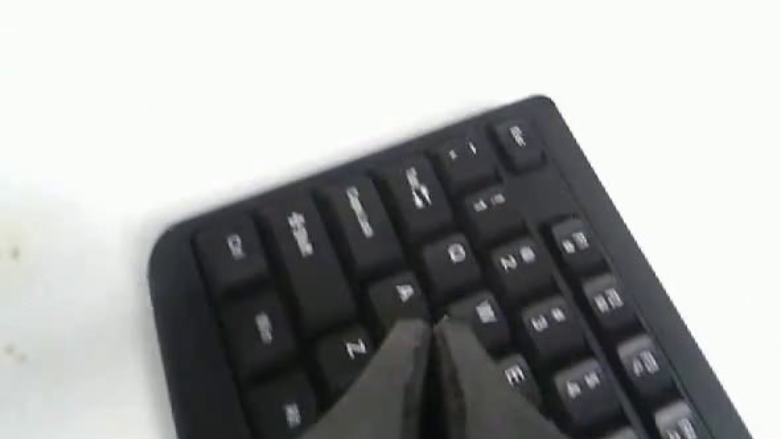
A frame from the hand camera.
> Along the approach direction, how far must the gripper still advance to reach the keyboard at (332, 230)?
About 80 millimetres
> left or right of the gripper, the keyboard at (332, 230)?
Left
